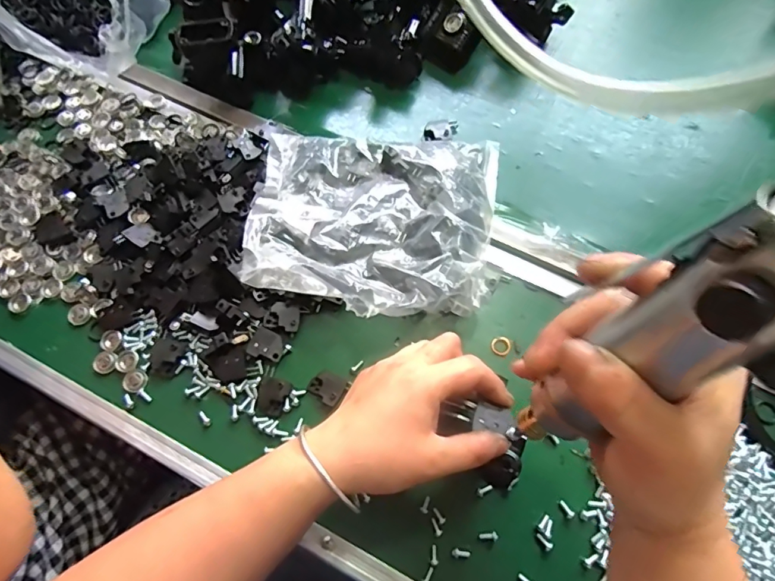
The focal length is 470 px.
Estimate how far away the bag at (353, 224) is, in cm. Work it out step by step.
Opposite edges: (245, 222), (492, 220)
Actual size ≈ 20.3 cm
Apparent size = √((492 - 245)² + (222 - 220)²) = 247 px
Distance = focal length × actual size / apparent size = 470 × 20.3 / 247 = 38.6 cm
